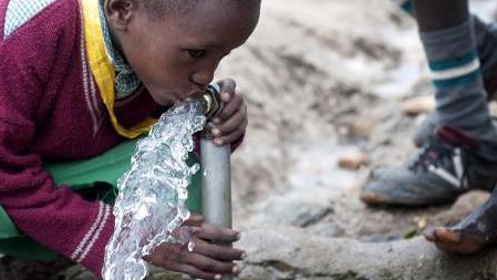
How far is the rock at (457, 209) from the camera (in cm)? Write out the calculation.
Edge pixels: (437, 226), (483, 192)
Actual span ≈ 16.0 cm
Apparent span = sqrt((483 - 437)^2 + (226 - 192)^2) = 57 px
Focal length ≈ 970 px
Distance from the camera = focal length * actual span / apparent span = 970 * 16.0 / 57 = 272.3 cm
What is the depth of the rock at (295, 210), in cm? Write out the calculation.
Edge pixels: (264, 206), (329, 214)
Actual span ≈ 21.0 cm
Apparent span = sqrt((329 - 264)^2 + (214 - 206)^2) = 65 px
Distance from the camera = focal length * actual span / apparent span = 970 * 21.0 / 65 = 313.4 cm
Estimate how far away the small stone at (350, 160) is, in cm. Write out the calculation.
Edge pixels: (336, 164), (368, 159)
Actual span ≈ 12.3 cm
Apparent span = sqrt((368 - 336)^2 + (164 - 159)^2) = 32 px
Distance from the camera = focal length * actual span / apparent span = 970 * 12.3 / 32 = 372.8 cm
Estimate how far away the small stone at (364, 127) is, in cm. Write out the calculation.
Edge pixels: (350, 125), (374, 125)
Actual span ≈ 10.1 cm
Apparent span = 374 - 350 = 24 px
Distance from the camera = focal length * actual span / apparent span = 970 * 10.1 / 24 = 408.2 cm
